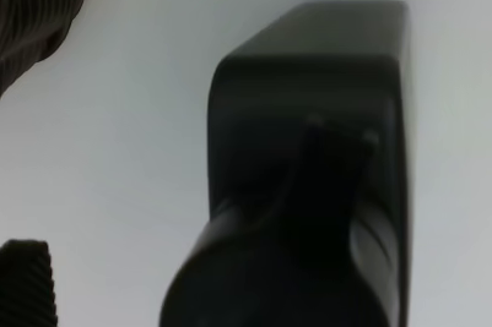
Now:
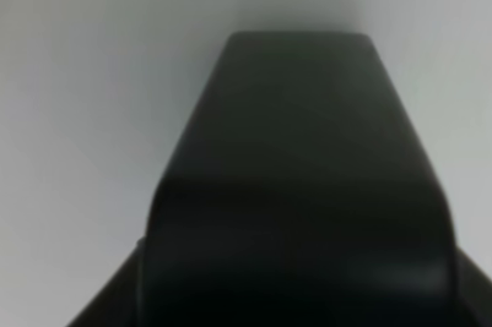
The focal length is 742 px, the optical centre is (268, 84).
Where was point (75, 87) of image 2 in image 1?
[181, 47]
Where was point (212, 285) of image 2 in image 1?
[301, 127]
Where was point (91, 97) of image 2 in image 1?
[194, 55]
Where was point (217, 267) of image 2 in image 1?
[305, 116]
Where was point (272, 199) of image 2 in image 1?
[342, 76]
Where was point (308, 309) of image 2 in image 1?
[363, 143]
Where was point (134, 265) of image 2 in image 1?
on the gripper
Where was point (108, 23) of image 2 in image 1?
out of view
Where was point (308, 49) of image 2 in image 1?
[369, 14]
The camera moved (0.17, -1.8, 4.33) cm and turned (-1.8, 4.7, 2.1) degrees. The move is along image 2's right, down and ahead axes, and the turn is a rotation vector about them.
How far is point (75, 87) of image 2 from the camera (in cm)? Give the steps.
In image 1: (181, 47)
Lens distortion: small
Without the rotation = (181, 47) rotated by (1.8, -4.7, -2.1) degrees = (117, 27)
Shift in y = 27 - 87 = -60 px
Pixels from centre = 27 - 84 = -57 px
Depth = (focal length × move down - pixels from centre × move ahead) / shift = (742 × (-1.8) - (-57) × 4.33) / (-60) = (-1335.6 - (-246.81)) / (-60) = -1088.79 / (-60) = 18.1 cm
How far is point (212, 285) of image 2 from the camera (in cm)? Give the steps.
In image 1: (301, 127)
Lens distortion: small
Without the rotation = (301, 127) rotated by (1.8, -4.7, -2.1) degrees = (241, 104)
Shift in y = 104 - 285 = -181 px
Pixels from centre = 104 - 84 = 20 px
Depth = (focal length × move down - pixels from centre × move ahead) / shift = (742 × (-1.8) - 20 × 4.33) / (-181) = (-1335.6 - 86.6) / (-181) = -1422.2 / (-181) = 7.9 cm
